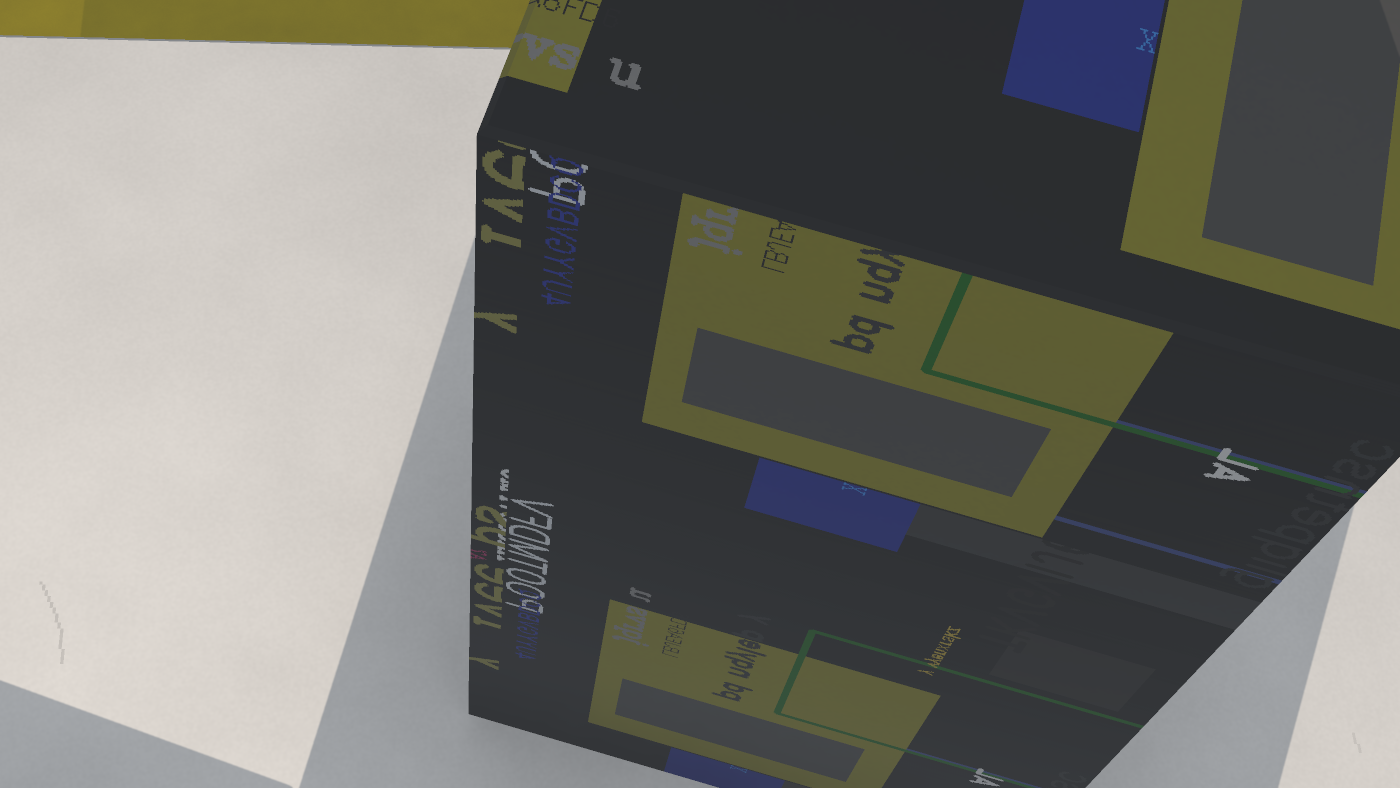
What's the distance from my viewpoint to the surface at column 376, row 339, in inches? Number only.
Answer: 14
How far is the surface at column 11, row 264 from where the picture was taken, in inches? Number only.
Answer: 14
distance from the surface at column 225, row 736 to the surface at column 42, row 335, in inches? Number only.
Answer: 3
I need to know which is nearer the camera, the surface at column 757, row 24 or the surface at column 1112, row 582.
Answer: surface at column 757, row 24
